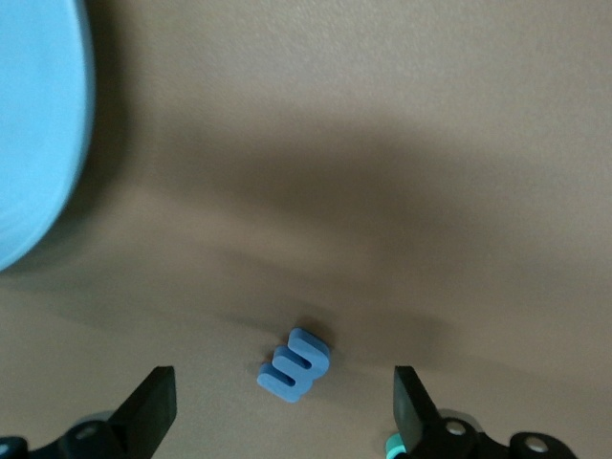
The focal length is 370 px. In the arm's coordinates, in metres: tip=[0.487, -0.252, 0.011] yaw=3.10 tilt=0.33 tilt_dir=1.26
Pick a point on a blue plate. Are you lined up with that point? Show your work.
Blue plate: at (45, 40)
Going straight down, the gripper lands at: (289, 351)
Error right in the picture ≈ -0.081 m
Error up in the picture ≈ 0.136 m
Picture right, in the arm's axes = (cos(yaw), sin(yaw)) = (cos(3.10), sin(3.10)) = (-0.999, 0.042)
Picture up, in the arm's axes = (-sin(yaw), cos(yaw)) = (-0.042, -0.999)
Move = error right × picture right + error up × picture up = -0.081 × (-0.999, 0.042) + 0.136 × (-0.042, -0.999) = (0.075, -0.139) m
New position = tip + move = (0.487, -0.252) + (0.075, -0.139) = (0.562, -0.391) m
Distance to move = √(0.075² + (-0.139)²) = 0.158 m
Lined up (within 0.02 m)? 0.158 ≥ 0.02, so no
